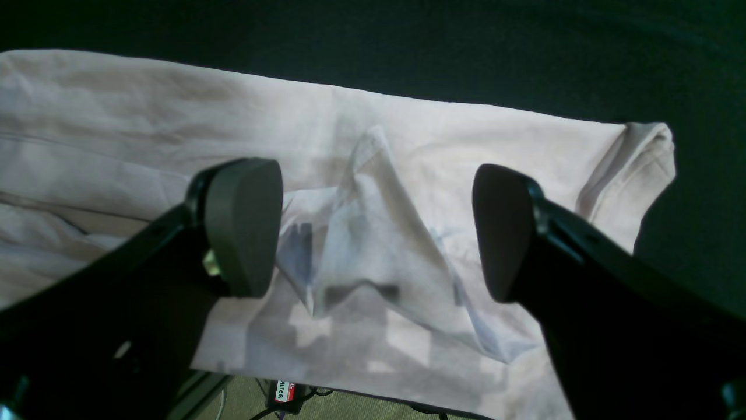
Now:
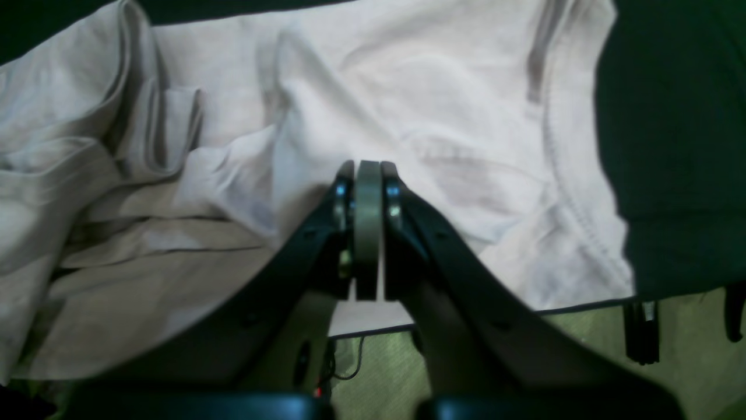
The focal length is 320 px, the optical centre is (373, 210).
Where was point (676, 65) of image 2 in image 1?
[725, 229]
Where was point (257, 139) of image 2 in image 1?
[317, 197]
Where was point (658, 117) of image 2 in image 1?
[695, 274]
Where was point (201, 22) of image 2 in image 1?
[298, 81]
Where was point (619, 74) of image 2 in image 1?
[667, 224]
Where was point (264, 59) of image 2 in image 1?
[343, 129]
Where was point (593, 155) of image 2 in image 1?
hidden
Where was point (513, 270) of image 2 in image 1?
[516, 383]
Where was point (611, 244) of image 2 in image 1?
hidden
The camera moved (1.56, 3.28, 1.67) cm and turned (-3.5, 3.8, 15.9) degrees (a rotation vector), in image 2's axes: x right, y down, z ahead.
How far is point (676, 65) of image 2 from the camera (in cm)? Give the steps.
Match in image 1: (725, 229)
Lens distortion: too large to triangulate
Depth by eye: about 21.1 cm
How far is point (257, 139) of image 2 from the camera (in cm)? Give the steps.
Match in image 1: (317, 197)
Lens distortion: small
Without the rotation = (317, 197) rotated by (3.5, -3.8, -15.9) degrees = (291, 196)
Shift in y = 196 - 139 = 57 px
Pixels from centre = 196 - 210 = -14 px
Depth = (focal length * move down - pixels from centre * move ahead) / shift = (320 * 3.28 - (-14) * 1.67) / 57 = (1049.6 - (-23.38)) / 57 = 1072.98 / 57 = 18.8 cm
